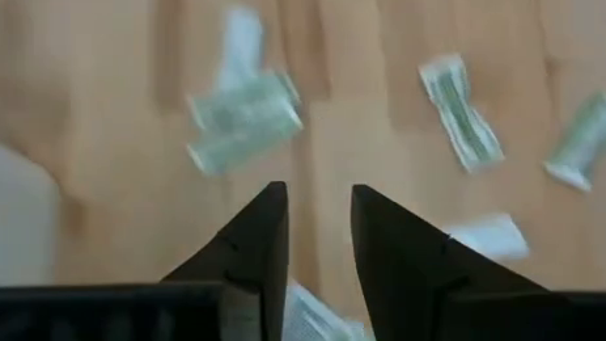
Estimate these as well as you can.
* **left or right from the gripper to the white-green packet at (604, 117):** right
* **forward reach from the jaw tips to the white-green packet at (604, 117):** 12 centimeters
